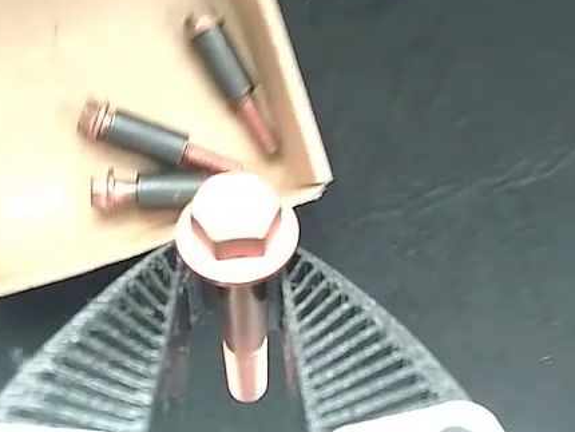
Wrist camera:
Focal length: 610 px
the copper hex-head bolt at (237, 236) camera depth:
4.3 inches
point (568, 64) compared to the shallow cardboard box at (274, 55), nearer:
the shallow cardboard box at (274, 55)
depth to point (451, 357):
12.6 inches
